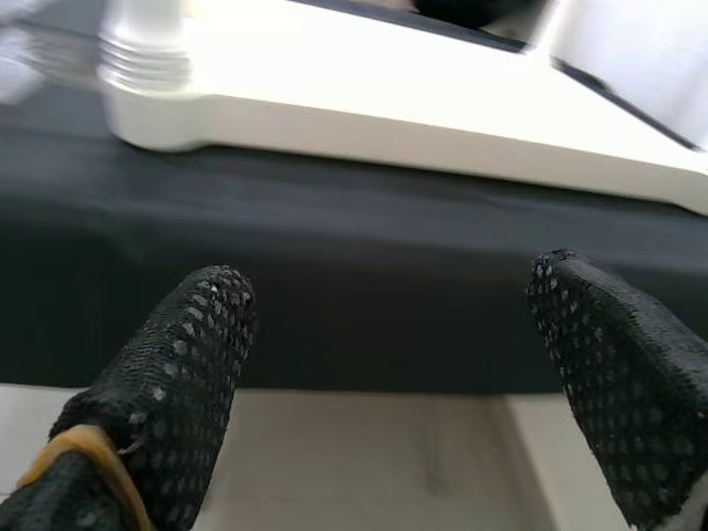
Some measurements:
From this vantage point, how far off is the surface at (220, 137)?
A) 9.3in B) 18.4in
A
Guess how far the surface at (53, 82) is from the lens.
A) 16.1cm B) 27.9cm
B
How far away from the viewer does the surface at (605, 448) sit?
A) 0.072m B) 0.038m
A
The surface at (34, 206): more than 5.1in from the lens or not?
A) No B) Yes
B
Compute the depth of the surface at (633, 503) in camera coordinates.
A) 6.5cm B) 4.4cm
A
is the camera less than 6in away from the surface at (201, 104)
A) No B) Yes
A
